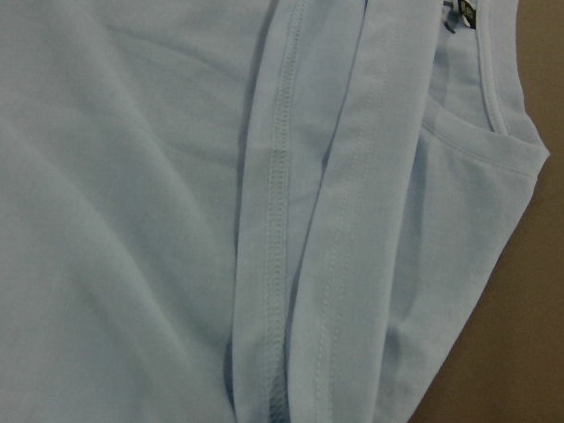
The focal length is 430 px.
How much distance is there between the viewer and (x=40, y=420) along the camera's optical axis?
165mm

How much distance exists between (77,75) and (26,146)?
4.4 cm

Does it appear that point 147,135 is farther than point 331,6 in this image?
No

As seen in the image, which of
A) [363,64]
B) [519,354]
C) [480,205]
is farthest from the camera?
[363,64]

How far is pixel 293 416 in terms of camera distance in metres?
0.172

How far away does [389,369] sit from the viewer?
183 mm

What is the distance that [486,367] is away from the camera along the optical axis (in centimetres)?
18.8

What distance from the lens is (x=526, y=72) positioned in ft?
0.799

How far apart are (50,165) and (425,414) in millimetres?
198

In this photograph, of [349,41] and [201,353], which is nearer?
[201,353]

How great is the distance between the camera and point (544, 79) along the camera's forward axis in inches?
9.57

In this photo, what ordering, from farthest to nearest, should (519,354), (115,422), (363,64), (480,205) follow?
(363,64) → (480,205) → (519,354) → (115,422)

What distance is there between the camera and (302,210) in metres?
0.203

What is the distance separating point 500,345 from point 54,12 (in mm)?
274

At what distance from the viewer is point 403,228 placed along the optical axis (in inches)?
8.08

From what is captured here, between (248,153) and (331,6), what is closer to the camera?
(248,153)

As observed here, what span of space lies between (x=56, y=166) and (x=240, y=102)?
0.092 metres

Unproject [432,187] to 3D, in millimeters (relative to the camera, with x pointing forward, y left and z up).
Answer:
(213, -74, 12)

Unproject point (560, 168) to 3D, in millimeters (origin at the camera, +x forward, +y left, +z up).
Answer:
(225, -145, 22)

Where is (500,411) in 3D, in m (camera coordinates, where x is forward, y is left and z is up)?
(0.182, -0.093, -0.085)

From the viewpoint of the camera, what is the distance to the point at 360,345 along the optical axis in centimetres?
18.5

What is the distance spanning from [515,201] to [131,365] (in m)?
0.194

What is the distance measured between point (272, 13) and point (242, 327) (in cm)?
16.9
